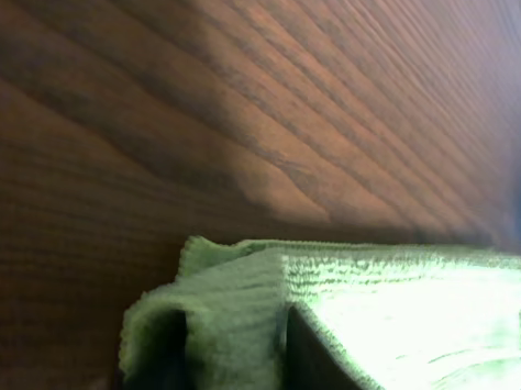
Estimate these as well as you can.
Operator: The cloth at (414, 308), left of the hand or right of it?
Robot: Right
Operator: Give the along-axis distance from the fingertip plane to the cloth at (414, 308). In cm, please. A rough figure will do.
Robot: Roughly 6 cm
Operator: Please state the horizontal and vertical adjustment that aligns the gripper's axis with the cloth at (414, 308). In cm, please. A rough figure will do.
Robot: 8 cm to the right and 5 cm down
